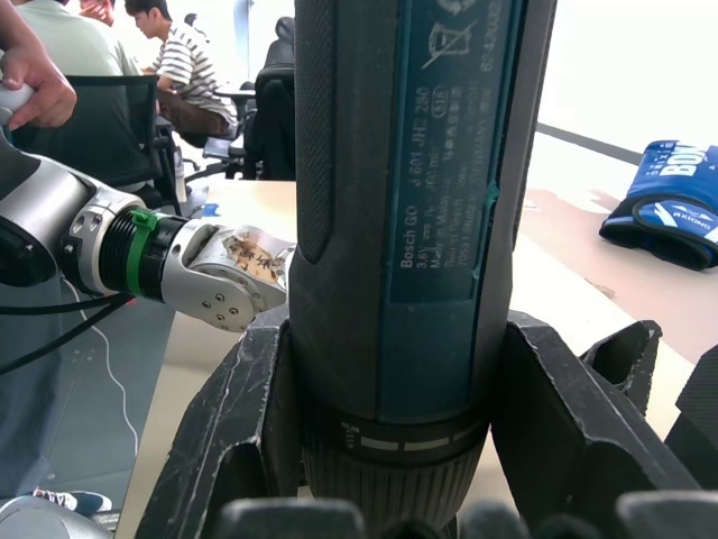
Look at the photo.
<question>pixel (460, 258) vs pixel (670, 244), which is further away</question>
<answer>pixel (670, 244)</answer>
<question>Does pixel (318, 329) lie farther from the camera than pixel (611, 320)? Yes or no?</question>
<answer>no</answer>
<question>Please give distance of pixel (611, 320) from pixel (560, 430).</question>
<answer>~396 mm</answer>
<question>What's the camera depth reading for pixel (479, 267)?</question>
<answer>~63 mm</answer>
<question>Along the viewing direction, how far away is pixel (560, 430)?</question>
<answer>~60 mm</answer>
<question>Please estimate how far pixel (670, 244) lies from pixel (479, 267).</question>
<answer>~623 mm</answer>
<question>What's the as-the-crow-flies distance from pixel (460, 258) to pixel (318, 329)?</question>
<answer>~24 mm</answer>
